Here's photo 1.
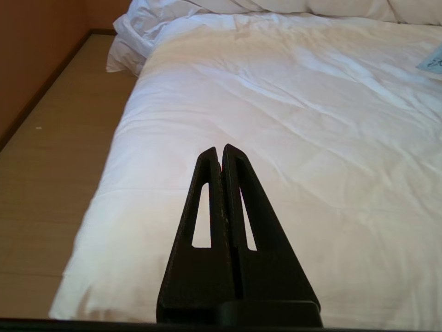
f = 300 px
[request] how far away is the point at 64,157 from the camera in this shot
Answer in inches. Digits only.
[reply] 50.1
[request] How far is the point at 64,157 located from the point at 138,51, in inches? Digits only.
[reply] 22.7
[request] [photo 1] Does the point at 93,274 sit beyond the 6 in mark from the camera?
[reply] yes
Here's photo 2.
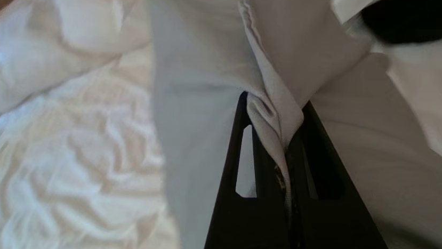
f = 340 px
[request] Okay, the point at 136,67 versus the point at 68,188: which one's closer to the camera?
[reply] point at 68,188
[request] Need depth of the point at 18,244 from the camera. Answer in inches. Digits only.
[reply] 34.0
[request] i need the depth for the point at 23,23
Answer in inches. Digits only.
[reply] 47.4
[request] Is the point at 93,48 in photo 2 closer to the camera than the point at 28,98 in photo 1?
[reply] yes
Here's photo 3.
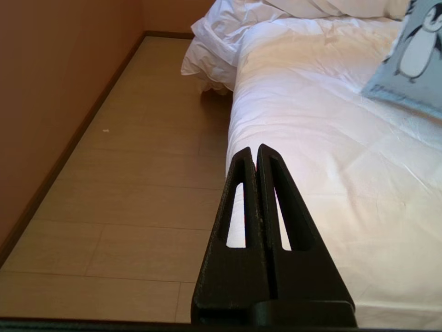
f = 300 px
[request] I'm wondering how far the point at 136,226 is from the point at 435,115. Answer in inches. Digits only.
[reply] 37.2
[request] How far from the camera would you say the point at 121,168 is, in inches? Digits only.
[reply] 51.1
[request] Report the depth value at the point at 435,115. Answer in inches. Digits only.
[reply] 23.5
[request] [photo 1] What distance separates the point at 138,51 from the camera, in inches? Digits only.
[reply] 42.5
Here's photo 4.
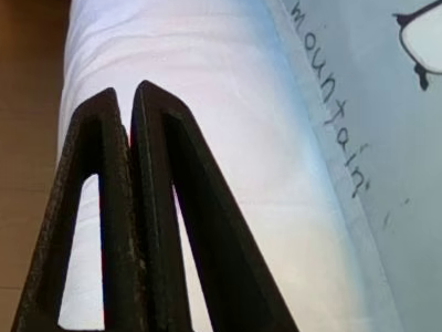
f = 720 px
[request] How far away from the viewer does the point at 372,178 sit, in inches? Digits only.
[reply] 17.0
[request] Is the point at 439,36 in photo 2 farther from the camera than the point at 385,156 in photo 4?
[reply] yes
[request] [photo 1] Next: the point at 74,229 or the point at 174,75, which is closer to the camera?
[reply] point at 174,75
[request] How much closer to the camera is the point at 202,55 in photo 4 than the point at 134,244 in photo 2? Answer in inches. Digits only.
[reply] 5.3
